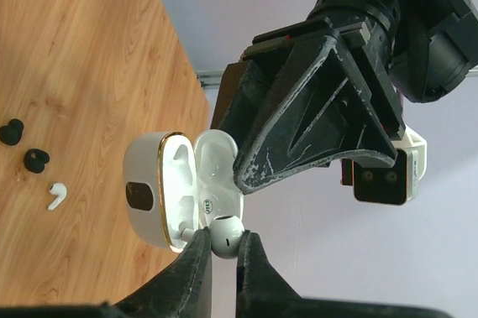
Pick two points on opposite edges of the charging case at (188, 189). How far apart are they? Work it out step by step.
Physical size ≈ 4.9 cm
Edge pixels: (126, 196), (235, 185)
Apparent size = √((235 - 126)² + (196 - 185)²) = 110 px
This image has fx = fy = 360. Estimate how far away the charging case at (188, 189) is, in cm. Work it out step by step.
Depth = focal length × physical size / apparent size = 360 × 4.9 / 110 = 16.0 cm
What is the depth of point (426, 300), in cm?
62.3
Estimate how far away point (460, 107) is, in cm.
73.2
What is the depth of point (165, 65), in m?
0.656
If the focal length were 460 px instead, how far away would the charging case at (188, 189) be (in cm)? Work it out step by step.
Depth = focal length × physical size / apparent size = 460 × 4.9 / 110 = 20.5 cm
